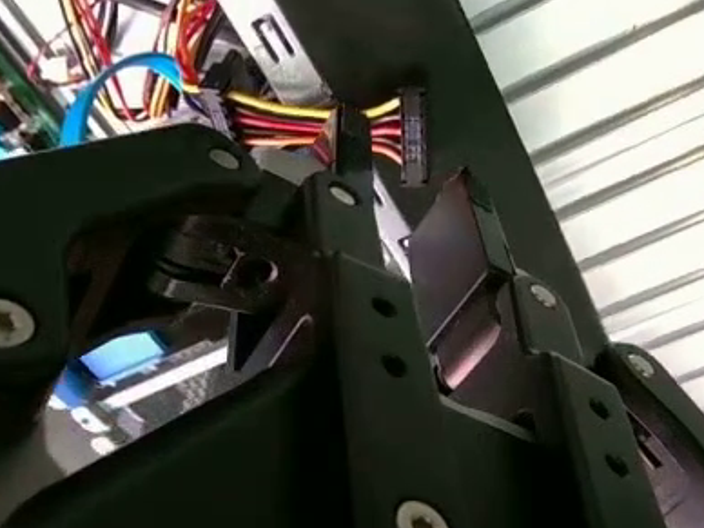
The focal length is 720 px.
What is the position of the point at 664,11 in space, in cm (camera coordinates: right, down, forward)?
(14.8, -11.9, 33.2)

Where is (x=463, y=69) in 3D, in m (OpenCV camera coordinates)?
(0.026, -0.045, 0.166)

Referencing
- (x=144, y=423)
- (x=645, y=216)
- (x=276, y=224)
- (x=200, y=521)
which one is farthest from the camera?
(x=645, y=216)

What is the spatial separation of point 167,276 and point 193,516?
4.4cm

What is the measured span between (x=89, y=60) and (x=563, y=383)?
0.736ft

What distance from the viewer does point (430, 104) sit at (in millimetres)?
171

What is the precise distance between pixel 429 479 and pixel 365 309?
0.025 meters

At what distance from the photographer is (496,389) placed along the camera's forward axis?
10.9 cm

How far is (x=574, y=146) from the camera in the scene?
37.4 centimetres

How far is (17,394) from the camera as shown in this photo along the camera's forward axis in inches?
2.65

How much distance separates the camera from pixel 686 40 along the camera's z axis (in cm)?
34.1

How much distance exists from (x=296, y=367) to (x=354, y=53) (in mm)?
99

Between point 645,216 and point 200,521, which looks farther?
point 645,216

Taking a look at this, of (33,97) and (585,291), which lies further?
(33,97)

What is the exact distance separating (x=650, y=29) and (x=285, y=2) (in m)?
0.246

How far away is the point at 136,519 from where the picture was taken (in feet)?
0.204

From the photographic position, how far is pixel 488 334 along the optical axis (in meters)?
0.119

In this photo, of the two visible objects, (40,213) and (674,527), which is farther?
(674,527)

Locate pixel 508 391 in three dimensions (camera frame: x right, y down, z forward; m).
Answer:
(0.023, 0.018, 0.105)

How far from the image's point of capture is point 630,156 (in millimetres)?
378

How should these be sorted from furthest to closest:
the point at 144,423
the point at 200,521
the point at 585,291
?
the point at 144,423
the point at 585,291
the point at 200,521

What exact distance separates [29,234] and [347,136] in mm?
80

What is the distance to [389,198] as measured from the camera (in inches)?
7.44
